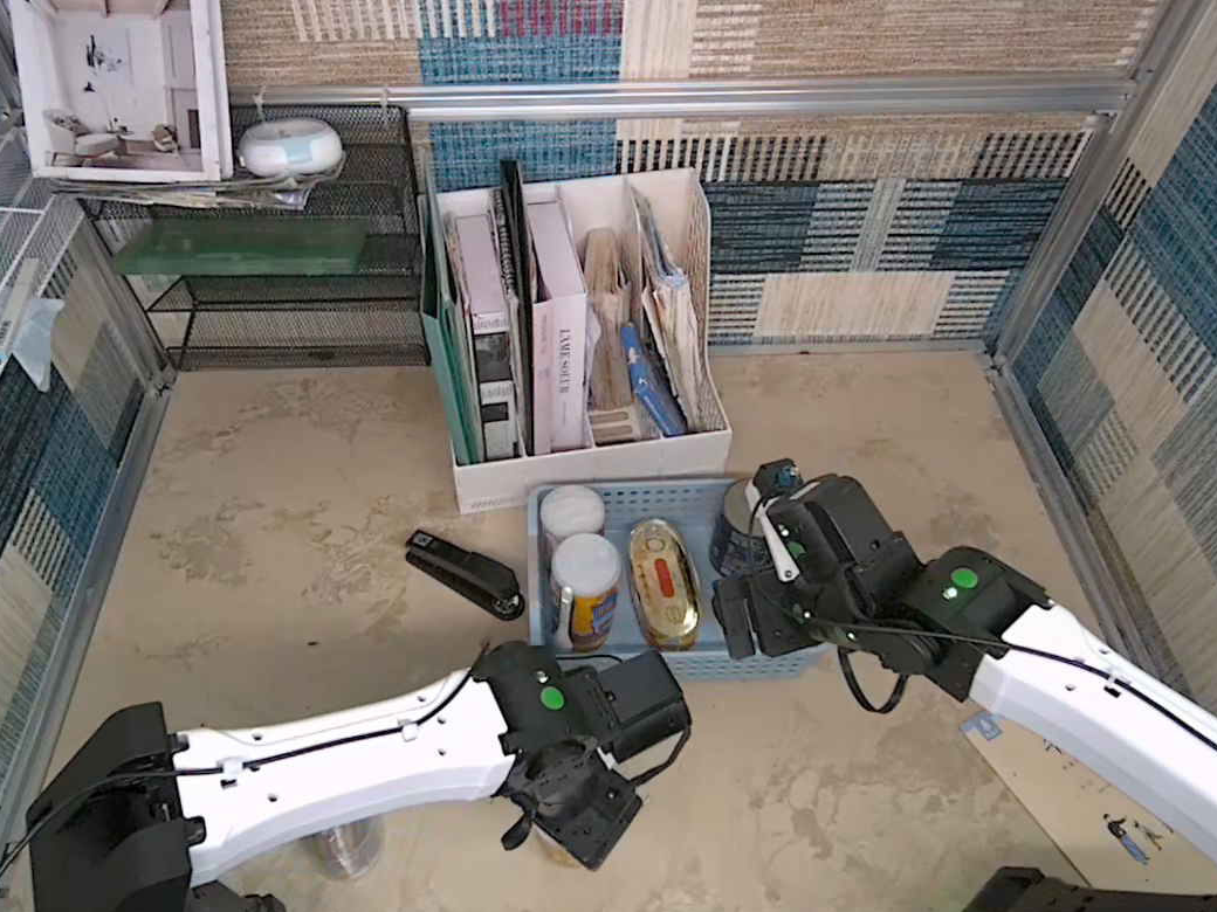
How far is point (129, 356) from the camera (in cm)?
120.7
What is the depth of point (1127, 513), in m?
1.027
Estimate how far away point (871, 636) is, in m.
0.572
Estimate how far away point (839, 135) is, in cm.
102.8
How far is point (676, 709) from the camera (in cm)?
60.9
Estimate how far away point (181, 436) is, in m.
1.153
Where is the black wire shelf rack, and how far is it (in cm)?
(343, 273), 96.2 cm
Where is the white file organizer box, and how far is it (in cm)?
(589, 319), 95.8 cm
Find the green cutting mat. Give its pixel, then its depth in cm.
(169, 247), 99.4 cm
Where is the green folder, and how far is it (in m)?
(451, 339), 0.867 m
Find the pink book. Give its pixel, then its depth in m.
(557, 267), 0.964 m
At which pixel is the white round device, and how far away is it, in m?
(270, 146), 0.897 m
